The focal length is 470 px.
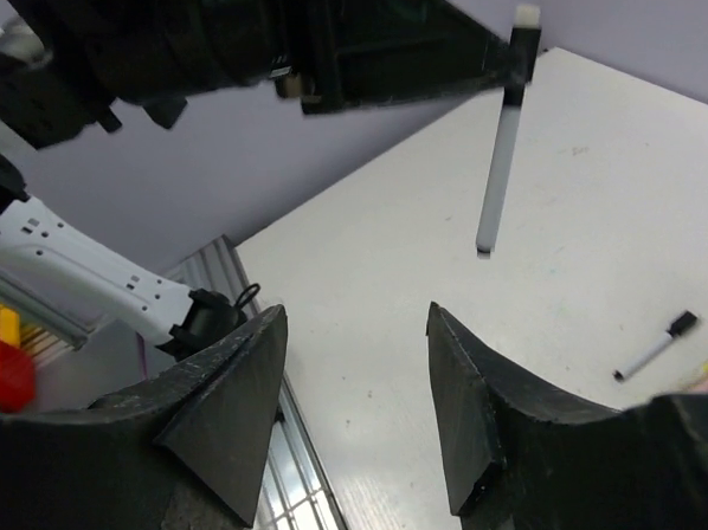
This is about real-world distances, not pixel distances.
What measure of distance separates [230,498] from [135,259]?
80.5 centimetres

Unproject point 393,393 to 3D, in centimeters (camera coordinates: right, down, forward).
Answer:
(4.7, 15.1, 54.9)

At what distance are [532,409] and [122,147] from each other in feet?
2.466

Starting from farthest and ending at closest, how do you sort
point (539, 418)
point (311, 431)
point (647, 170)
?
point (647, 170) → point (311, 431) → point (539, 418)

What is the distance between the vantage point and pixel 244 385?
10.4cm

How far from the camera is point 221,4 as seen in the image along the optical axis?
198mm

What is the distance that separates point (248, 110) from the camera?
0.737 meters

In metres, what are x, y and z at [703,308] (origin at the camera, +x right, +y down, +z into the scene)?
(0.368, 0.046, 0.471)

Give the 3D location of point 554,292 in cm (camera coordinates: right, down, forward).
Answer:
(24.0, 3.3, 54.6)

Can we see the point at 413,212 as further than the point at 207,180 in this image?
No

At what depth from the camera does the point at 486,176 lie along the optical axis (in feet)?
2.317

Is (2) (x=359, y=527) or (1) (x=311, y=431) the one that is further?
(1) (x=311, y=431)

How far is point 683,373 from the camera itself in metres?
0.442

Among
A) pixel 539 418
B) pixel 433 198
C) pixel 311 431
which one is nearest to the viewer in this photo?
pixel 539 418

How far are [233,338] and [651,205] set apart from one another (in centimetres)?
61.5

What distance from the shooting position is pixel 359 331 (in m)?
0.621

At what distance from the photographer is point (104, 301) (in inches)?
19.31

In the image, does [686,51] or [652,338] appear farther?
[686,51]

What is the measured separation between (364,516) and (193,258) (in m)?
0.547

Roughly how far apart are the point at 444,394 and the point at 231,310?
494 mm

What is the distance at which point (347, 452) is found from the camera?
20.74 inches

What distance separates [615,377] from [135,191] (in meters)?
0.710

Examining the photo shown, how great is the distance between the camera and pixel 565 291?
542 millimetres
